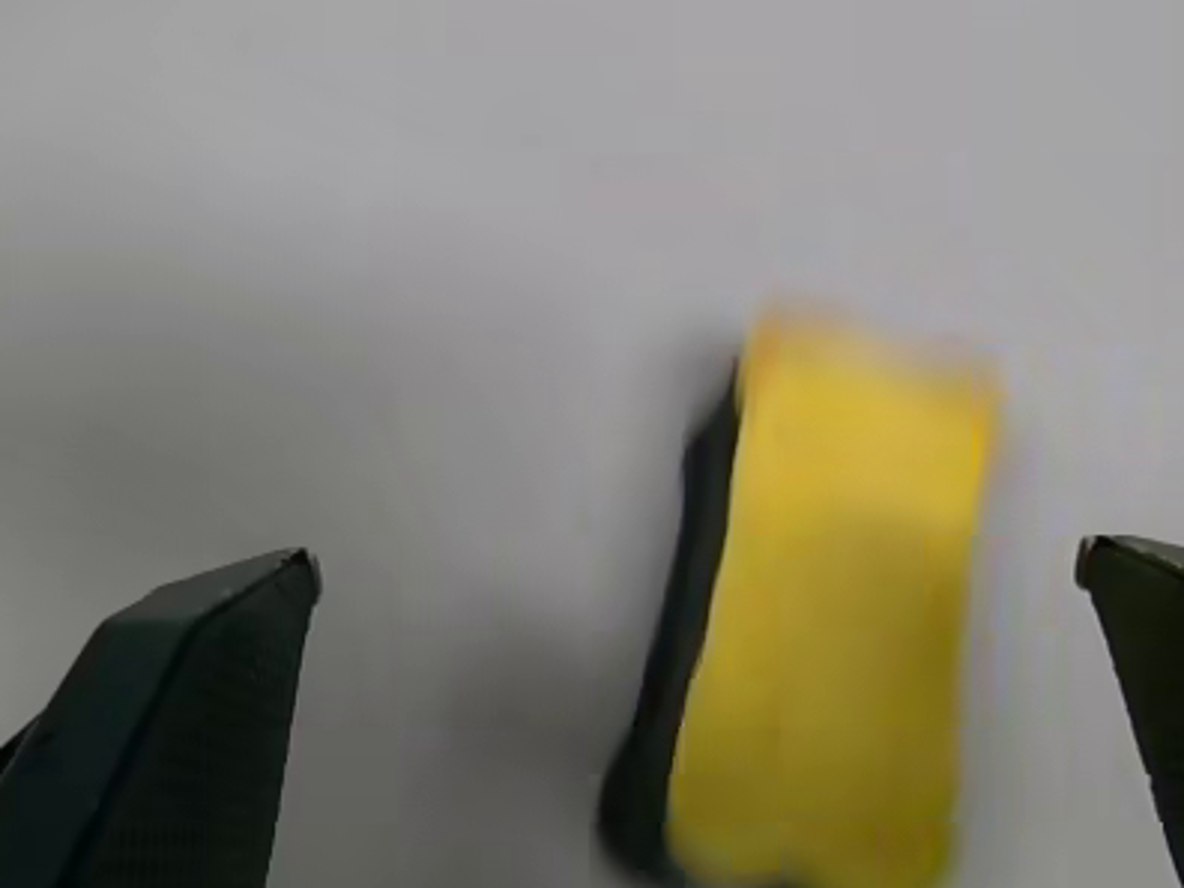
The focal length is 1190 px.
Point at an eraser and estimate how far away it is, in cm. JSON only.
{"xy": [832, 656], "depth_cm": 14.6}
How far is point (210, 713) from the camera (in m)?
0.08
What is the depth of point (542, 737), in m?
0.15
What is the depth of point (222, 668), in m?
0.08
